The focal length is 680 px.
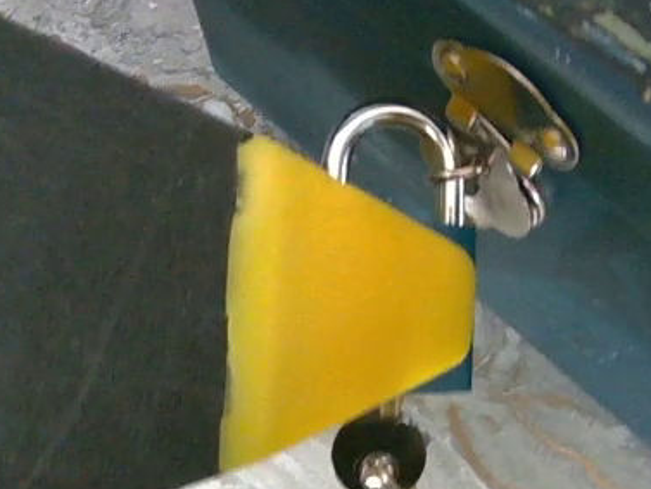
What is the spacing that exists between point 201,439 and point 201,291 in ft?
0.050

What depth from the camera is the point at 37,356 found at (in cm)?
6.7

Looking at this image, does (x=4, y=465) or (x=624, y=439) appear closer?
(x=4, y=465)

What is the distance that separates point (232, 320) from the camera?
7.1 cm

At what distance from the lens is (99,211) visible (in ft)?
0.232

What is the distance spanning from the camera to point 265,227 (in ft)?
0.238

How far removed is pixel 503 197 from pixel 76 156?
0.200 feet

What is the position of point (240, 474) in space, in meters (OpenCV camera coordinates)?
(-0.023, 0.062, 0.180)

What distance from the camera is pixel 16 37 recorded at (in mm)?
72

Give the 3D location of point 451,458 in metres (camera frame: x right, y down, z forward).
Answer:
(0.032, 0.054, 0.167)

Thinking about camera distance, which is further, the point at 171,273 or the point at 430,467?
the point at 430,467

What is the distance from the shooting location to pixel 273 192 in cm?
7.3

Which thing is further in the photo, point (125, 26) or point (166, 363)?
point (125, 26)

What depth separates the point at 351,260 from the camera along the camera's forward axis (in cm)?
7.7

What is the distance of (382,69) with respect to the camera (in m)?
0.117

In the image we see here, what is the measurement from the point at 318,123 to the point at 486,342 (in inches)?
2.73

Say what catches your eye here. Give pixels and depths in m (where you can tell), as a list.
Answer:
- metal hasp [501,113]: 0.094 m
- small blue padlock [461,365]: 0.094 m
- key [380,460]

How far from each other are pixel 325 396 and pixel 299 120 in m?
0.112
